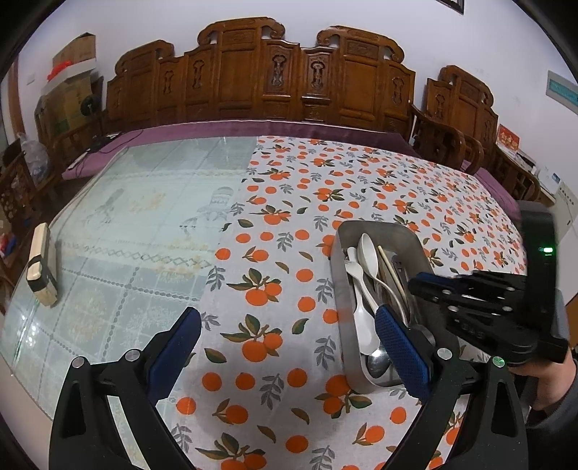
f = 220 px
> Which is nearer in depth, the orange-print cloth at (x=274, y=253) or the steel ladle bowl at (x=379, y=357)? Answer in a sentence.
Comparing the orange-print cloth at (x=274, y=253) with the steel ladle bowl at (x=379, y=357), the nearer to the camera is the steel ladle bowl.
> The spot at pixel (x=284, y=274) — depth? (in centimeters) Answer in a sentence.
The estimated depth of the spot at pixel (x=284, y=274) from the camera is 28.9 cm.
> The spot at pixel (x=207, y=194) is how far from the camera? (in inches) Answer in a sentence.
The depth of the spot at pixel (x=207, y=194) is 16.1 in.
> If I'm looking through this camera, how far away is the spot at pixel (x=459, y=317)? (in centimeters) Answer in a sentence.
Looking through the camera, the spot at pixel (x=459, y=317) is about 11.9 cm away.
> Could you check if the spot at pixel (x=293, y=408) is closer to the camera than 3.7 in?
No.
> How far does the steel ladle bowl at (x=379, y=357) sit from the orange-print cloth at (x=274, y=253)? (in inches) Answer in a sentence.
A straight line from the orange-print cloth at (x=274, y=253) to the steel ladle bowl at (x=379, y=357) would be 7.7 in long.
